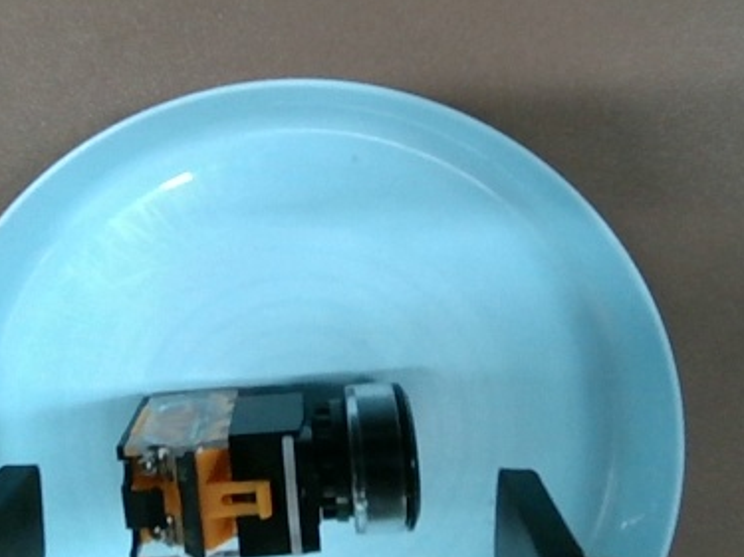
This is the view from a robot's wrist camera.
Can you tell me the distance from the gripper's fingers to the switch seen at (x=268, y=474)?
Approx. 0.7 cm
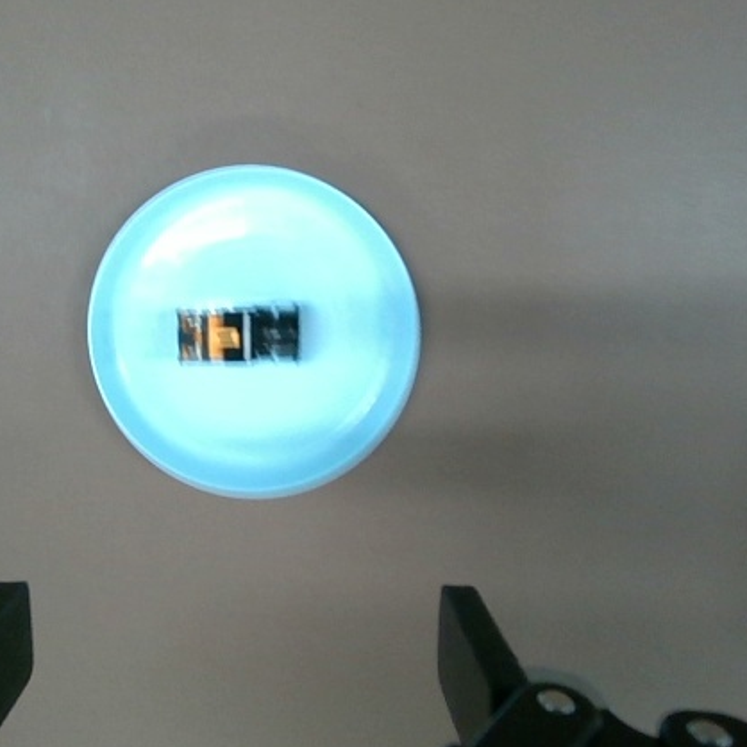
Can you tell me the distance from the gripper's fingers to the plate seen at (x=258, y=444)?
Approx. 24.7 cm
